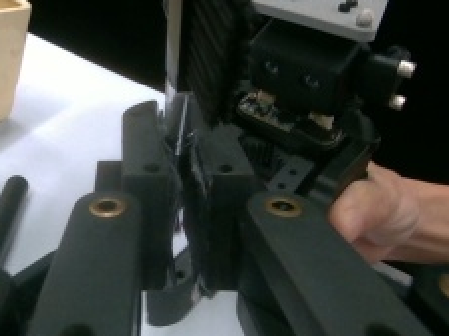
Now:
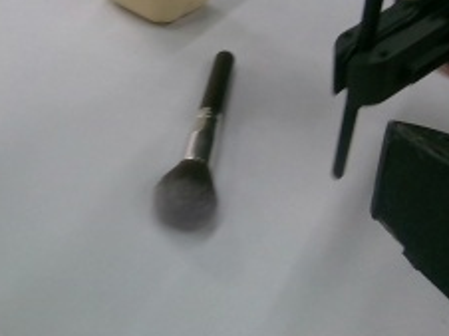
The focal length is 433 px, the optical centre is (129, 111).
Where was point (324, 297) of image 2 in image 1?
out of view
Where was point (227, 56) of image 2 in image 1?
[19, 184]
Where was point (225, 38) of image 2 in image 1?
[22, 160]
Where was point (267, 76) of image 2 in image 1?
[64, 203]
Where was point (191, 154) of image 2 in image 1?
out of view
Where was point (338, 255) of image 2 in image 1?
out of view
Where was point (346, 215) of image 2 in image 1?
out of view
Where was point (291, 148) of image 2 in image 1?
hidden
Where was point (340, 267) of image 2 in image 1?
out of view
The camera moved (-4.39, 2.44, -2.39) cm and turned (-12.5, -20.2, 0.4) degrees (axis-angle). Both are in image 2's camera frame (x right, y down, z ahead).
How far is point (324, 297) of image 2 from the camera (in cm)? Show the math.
Match in image 1: out of view, so can't triangulate
Depth by eye ≈ 21.3 cm
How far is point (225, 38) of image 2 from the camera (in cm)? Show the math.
Match in image 1: (22, 160)
Lens distortion: small
Corrected for the turn = (22, 160) rotated by (12.5, 20.2, -0.4) degrees = (178, 64)
Shift in x = 178 - 225 = -47 px
Pixels from centre = 178 - 129 = 49 px
Depth = (focal length * move right - pixels from centre * move ahead) / shift = (433 * (-4.39) - 49 * (-2.39)) / (-47) = (-1900.87 - (-117.11)) / (-47) = -1783.76 / (-47) = 38.0 cm
